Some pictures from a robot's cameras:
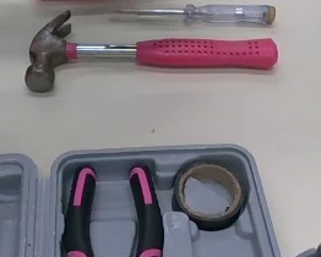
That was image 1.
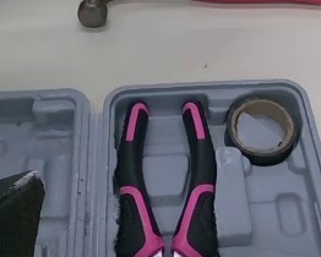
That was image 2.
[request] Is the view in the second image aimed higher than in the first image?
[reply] No.
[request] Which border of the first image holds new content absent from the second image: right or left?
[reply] Right.
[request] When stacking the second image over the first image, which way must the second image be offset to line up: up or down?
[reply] Down.
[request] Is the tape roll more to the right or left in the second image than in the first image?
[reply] Right.
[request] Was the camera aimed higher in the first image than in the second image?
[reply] Yes.
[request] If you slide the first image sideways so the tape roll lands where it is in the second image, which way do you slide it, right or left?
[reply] Right.
